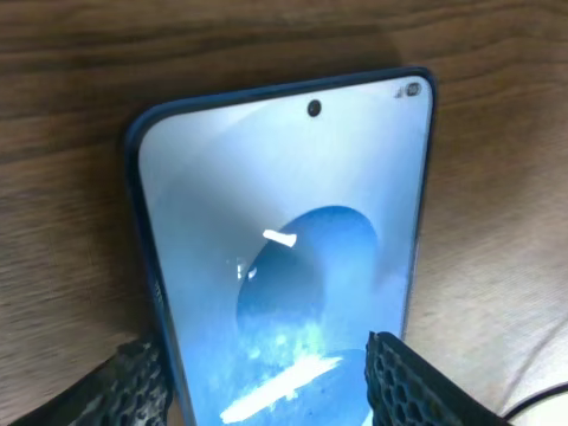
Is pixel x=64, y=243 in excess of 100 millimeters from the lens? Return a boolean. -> false
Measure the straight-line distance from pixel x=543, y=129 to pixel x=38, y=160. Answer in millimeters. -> 161 millimeters
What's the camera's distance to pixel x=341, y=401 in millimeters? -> 120 millimeters
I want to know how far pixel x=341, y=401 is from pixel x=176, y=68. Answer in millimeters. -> 106 millimeters
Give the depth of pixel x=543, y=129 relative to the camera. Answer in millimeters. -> 143 millimeters
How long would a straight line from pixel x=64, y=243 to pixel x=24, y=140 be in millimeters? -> 23 millimeters
